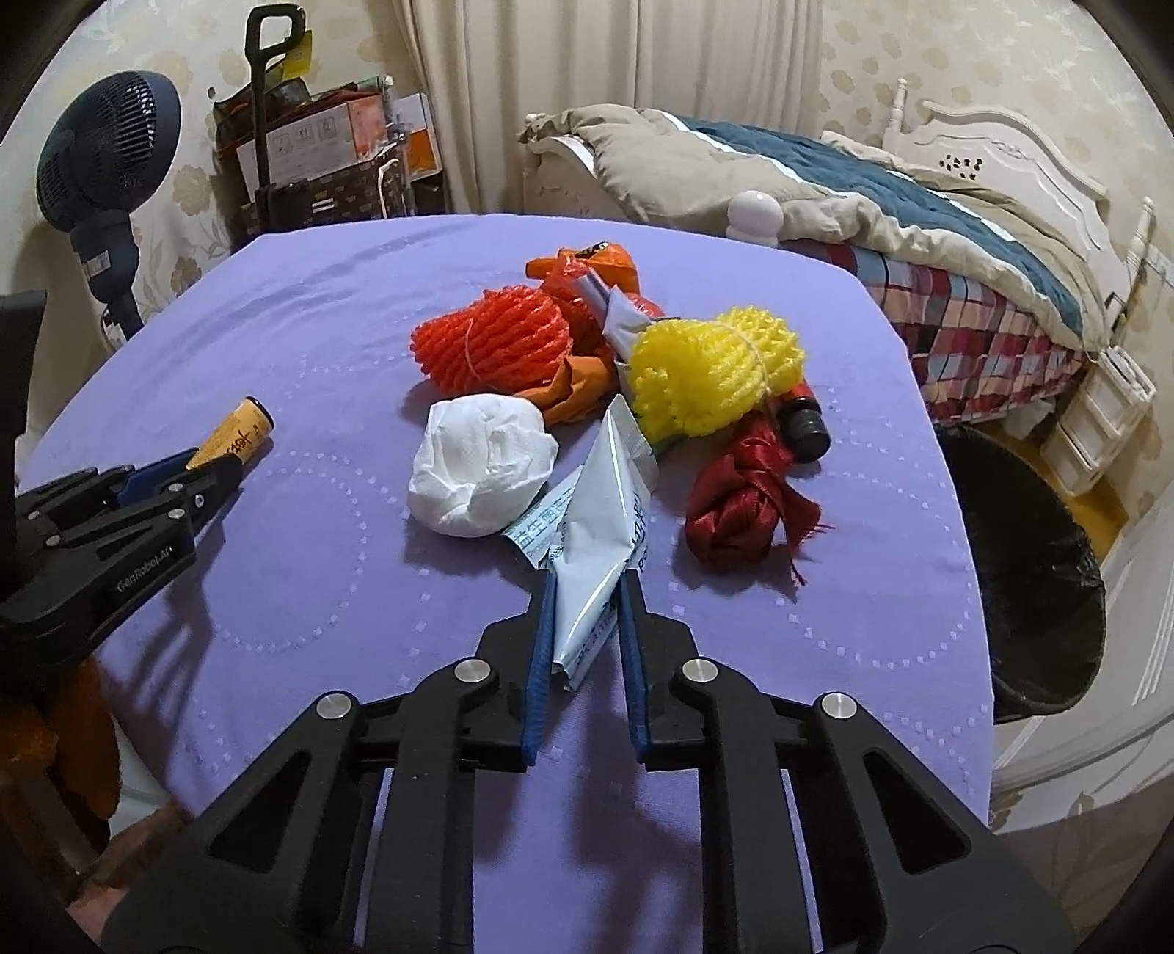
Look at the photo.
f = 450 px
**If the wrist rolled 180 degrees so the camera is upside down, would the dark small bottle @ 797,409 show up to the right or left of the white tissue @ 486,452?**
left

**Where should a robot be, left or right of the dark small bottle @ 797,409, to pull it away from the side edge of the picture it's nearest?**
left

**Which statement about distance from the camera is true: the dark small bottle @ 797,409 is nearer or the grey-white plastic wrapper @ 596,544 is nearer?**
the grey-white plastic wrapper is nearer

